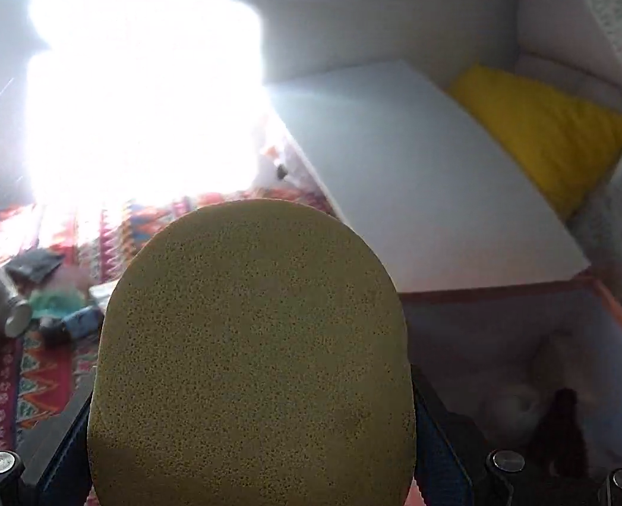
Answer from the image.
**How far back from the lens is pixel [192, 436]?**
3.0 in

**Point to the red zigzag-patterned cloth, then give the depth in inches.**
[34, 379], 9.7 in

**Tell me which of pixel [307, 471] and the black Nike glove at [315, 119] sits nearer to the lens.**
Black Nike glove not visible

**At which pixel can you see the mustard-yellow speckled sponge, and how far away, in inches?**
[254, 397], 3.2 in

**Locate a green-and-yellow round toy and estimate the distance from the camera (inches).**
Not in the image

